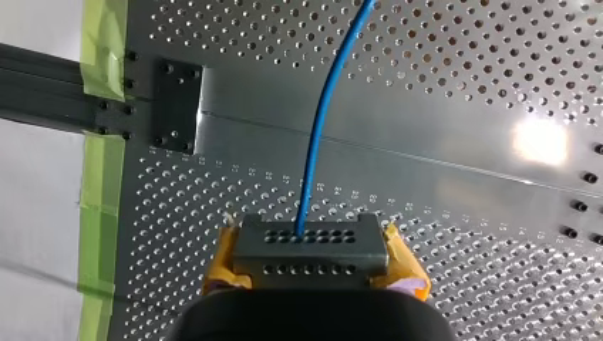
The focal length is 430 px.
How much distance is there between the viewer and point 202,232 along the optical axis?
0.514m

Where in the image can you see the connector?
(310, 246)

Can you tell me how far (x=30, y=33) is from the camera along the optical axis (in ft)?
1.583

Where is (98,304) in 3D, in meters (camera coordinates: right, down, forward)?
(-0.266, 0.159, 0.560)

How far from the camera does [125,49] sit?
1.554ft

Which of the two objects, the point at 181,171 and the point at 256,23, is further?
the point at 181,171

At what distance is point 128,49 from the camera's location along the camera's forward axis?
1.553 ft

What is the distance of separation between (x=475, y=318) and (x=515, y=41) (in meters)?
0.300

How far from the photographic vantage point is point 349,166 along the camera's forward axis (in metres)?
0.469

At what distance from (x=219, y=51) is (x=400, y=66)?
7.53 inches

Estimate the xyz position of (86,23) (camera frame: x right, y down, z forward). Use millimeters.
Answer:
(-237, -174, 470)

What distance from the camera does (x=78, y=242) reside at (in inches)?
21.40

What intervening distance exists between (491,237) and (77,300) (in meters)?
0.519

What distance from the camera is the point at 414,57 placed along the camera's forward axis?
0.433 metres

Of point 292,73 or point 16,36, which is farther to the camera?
point 16,36

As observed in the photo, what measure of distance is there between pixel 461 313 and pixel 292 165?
0.837ft

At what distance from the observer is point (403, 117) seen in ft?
1.471

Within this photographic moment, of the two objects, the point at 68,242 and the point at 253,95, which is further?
the point at 68,242

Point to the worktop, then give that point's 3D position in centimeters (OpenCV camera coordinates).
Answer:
[461,107], at (16.1, -7.7, 43.7)
